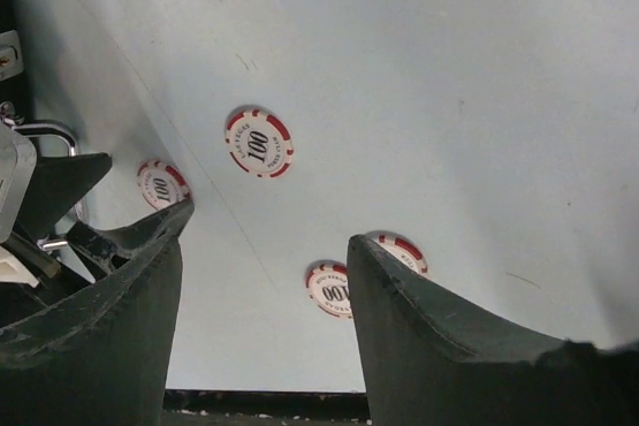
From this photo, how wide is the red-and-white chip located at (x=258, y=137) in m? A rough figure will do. 0.04 meters
